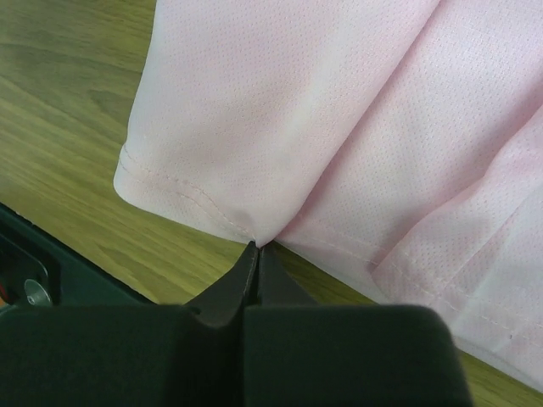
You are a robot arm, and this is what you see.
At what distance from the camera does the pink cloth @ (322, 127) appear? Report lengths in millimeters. roughly 111 millimeters
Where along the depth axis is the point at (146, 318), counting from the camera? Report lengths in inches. roughly 1.3 inches
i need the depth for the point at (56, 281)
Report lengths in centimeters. roughly 24.4 centimeters
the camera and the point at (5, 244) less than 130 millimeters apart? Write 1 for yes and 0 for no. 0
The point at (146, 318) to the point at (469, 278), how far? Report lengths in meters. roughly 0.105 meters
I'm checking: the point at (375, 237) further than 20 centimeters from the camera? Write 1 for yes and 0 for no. 0
